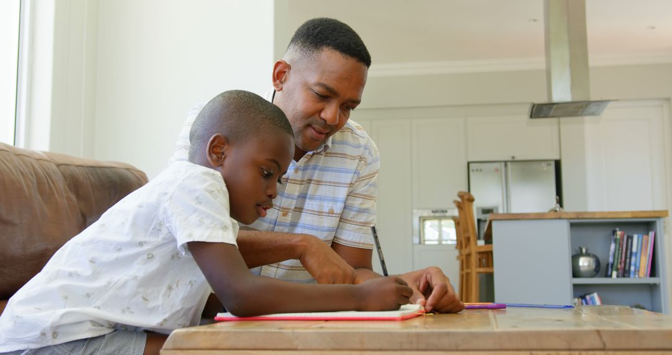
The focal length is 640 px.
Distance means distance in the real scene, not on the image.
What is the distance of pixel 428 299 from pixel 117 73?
215cm

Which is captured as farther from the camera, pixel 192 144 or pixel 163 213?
pixel 192 144

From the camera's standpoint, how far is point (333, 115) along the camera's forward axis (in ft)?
4.61

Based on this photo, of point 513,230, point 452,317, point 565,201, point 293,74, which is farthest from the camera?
point 565,201

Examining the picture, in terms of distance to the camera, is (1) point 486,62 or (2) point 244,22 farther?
(1) point 486,62

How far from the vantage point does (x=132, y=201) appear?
102cm

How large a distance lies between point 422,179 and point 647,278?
11.9 feet

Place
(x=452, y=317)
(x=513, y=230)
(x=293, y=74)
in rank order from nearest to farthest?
(x=452, y=317) < (x=293, y=74) < (x=513, y=230)

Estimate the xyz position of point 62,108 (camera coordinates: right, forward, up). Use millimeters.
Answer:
(-1101, 2586, 279)

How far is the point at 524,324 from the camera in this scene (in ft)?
2.27

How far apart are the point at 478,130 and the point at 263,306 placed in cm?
683

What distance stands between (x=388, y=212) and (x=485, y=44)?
217cm

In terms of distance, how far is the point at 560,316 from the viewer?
0.84 m

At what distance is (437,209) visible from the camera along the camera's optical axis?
735cm

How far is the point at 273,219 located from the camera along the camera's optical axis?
1.52 meters

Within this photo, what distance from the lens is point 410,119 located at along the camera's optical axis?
7.60m

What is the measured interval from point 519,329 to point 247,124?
61 cm

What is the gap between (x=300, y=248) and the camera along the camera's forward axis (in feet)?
3.77

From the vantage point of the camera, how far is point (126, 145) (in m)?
2.76

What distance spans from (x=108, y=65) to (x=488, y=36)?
4.65 metres

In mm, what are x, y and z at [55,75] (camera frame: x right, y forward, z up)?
(-1112, 2549, 406)

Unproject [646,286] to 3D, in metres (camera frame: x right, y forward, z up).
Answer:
(2.01, 4.16, -0.70)

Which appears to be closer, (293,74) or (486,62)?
(293,74)
